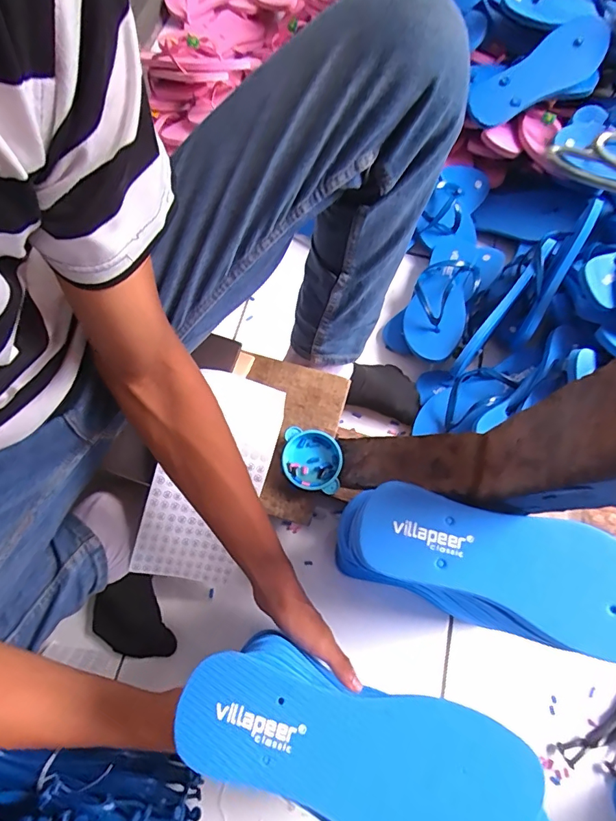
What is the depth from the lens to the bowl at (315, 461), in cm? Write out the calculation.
Opposite edges: (311, 429), (311, 491)
Real size parallel to the image plane ≈ 7.7 cm
Apparent size = 491 - 429 = 62 px
Focal length ≈ 450 px
Distance = focal length × real size / apparent size = 450 × 7.7 / 62 = 55.9 cm
